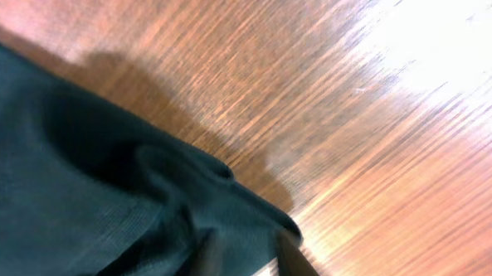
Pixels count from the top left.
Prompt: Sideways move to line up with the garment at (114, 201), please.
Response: Maybe 1.9 inches left.

